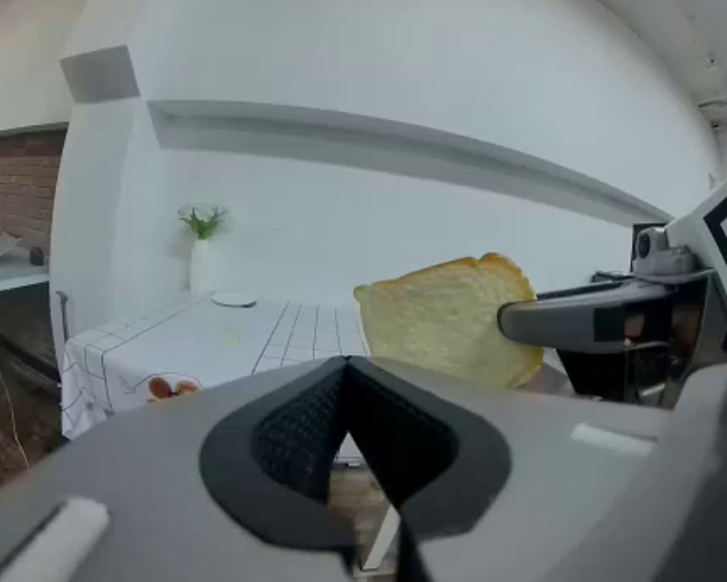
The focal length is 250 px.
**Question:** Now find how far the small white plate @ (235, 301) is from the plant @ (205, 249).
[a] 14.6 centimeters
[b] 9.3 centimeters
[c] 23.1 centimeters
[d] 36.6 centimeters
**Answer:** c

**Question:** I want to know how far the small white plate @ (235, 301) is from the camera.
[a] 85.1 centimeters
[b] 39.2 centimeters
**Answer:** a

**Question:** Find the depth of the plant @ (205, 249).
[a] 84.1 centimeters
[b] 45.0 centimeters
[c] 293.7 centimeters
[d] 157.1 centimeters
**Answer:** a

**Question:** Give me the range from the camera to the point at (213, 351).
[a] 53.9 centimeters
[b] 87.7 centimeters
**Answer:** a

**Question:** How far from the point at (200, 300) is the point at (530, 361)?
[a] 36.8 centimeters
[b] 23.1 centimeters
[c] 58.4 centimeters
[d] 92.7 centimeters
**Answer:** d

